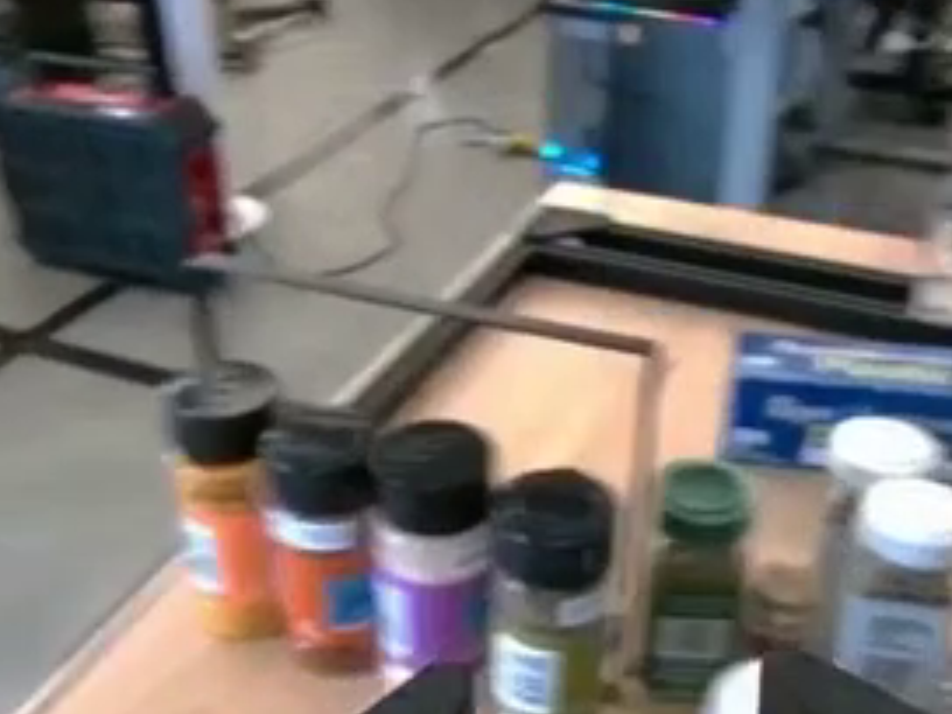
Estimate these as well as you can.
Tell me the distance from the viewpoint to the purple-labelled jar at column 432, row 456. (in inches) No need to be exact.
~16 in
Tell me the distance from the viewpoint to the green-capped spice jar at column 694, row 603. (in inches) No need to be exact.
~19 in
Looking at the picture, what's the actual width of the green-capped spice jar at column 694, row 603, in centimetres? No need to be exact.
~4 cm
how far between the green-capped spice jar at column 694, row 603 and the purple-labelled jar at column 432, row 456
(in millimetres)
~144 mm
